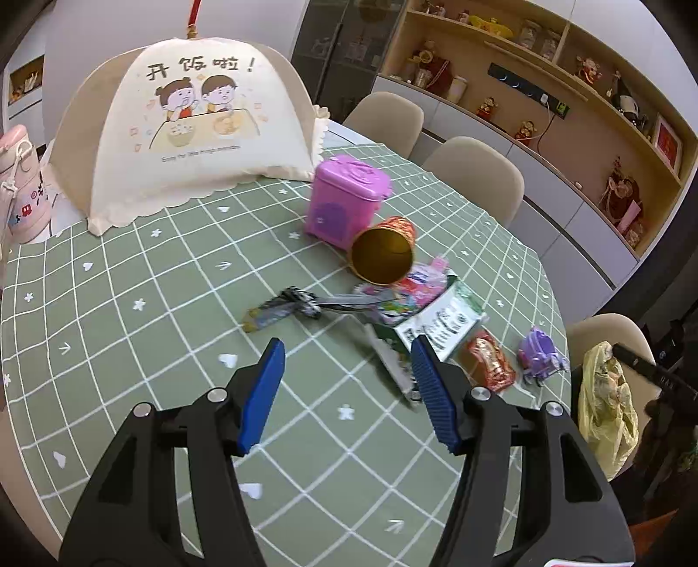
nearer the camera? point (x=395, y=457) or point (x=286, y=210)
Answer:
point (x=395, y=457)
nearer the camera? point (x=391, y=134) or point (x=197, y=254)
Answer:
point (x=197, y=254)
nearer the camera? point (x=365, y=264) or point (x=466, y=351)
Answer:
point (x=466, y=351)
